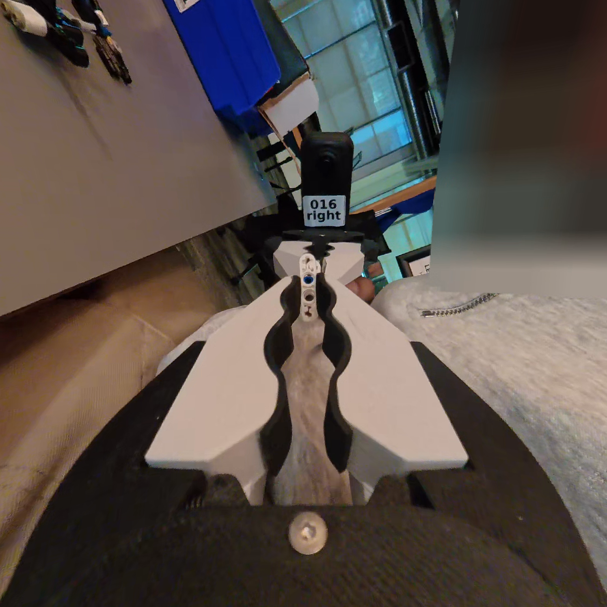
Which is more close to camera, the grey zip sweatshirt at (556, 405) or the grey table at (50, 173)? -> the grey zip sweatshirt
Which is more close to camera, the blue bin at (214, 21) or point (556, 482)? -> point (556, 482)
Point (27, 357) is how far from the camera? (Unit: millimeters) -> 140 mm
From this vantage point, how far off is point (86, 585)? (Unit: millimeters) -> 45 mm
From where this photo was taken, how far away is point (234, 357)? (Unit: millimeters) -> 90 mm
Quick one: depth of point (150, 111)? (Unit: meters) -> 0.260 m
